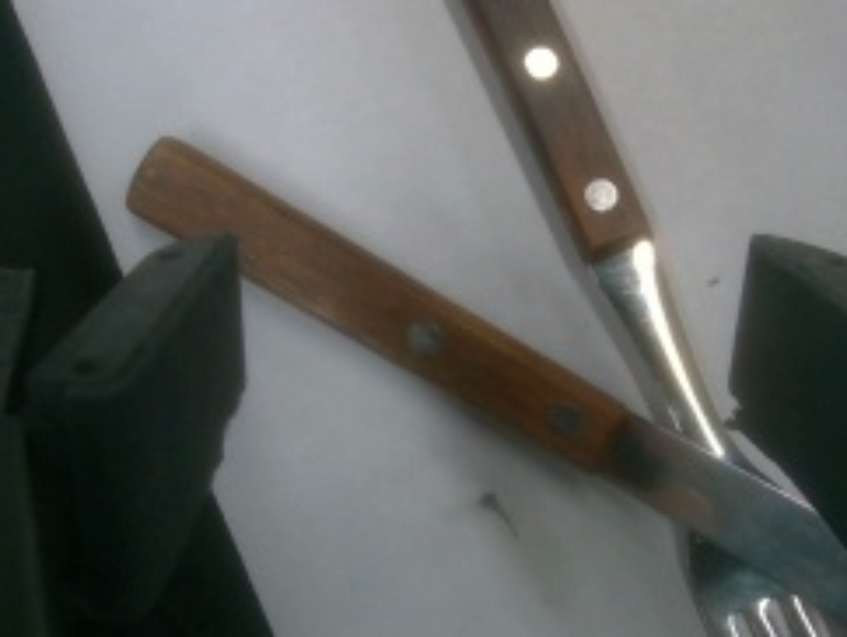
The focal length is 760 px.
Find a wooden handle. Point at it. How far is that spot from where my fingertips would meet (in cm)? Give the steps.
Where the fingertips would meet: pixel (478, 286), depth ≈ 11.2 cm
Wooden handle: pixel (190, 197), depth ≈ 14.3 cm
Forward = object depth − fingertip depth = 14.3 − 11.2 = 3.1 cm
Right of the fingertips ≈ -5.2 cm
Down from the fingertips ≈ -1.4 cm
Straight-line distance = √(forward² + right² + down²) = √(3.1² + (-5.2)² + (-1.4)²) = 6.2 cm
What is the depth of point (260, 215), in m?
0.142
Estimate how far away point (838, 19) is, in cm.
15.0
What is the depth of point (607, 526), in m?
0.140
